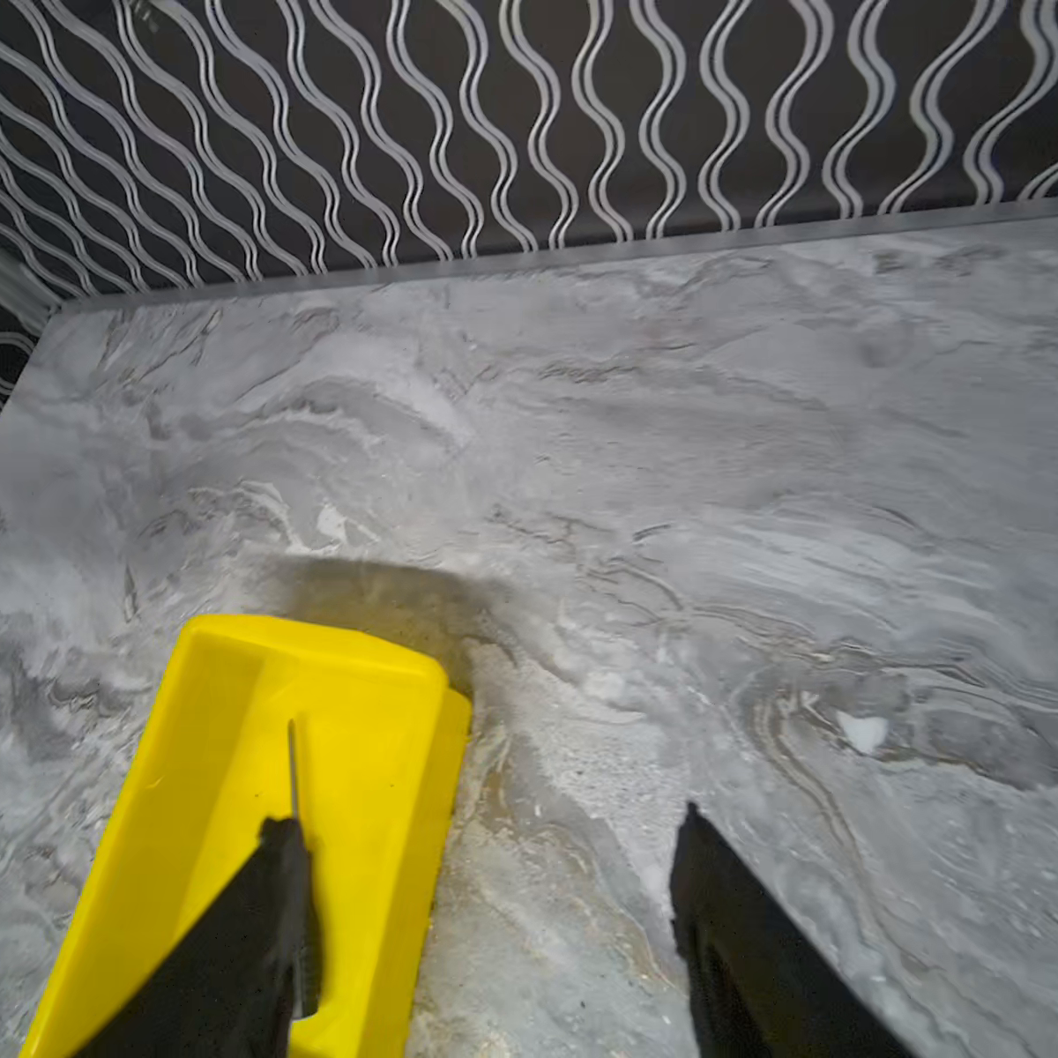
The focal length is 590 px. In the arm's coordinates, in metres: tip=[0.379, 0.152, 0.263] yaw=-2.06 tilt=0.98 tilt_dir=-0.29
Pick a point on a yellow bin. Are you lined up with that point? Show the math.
Yellow bin: pixel (381, 718)
Where the gripper would land, going straight down: (638, 857)
Error right in the picture ≈ -0.155 m
Error up in the picture ≈ 0.074 m
Picture right, in the arm's axes = (cos(yaw), sin(yaw)) = (cos(-2.06), sin(-2.06)) = (-0.470, -0.883)
Picture up, in the arm's axes = (-sin(yaw), cos(yaw)) = (0.883, -0.470)
Move = error right × picture right + error up × picture up = -0.155 × (-0.470, -0.883) + 0.074 × (0.883, -0.470) = (0.138, 0.102) m
Target = tip + move = (0.379, 0.152) + (0.138, 0.102) = (0.517, 0.254) m
Distance to move = √(0.138² + 0.102²) = 0.172 m
Lined up (within 0.02 m)? 0.172 ≥ 0.02, so no
